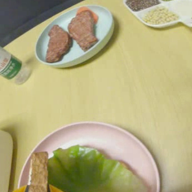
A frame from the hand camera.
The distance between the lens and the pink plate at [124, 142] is 22.8 cm.
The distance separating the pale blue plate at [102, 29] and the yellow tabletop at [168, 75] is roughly 19.7 cm.
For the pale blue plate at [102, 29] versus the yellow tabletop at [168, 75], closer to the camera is the yellow tabletop.
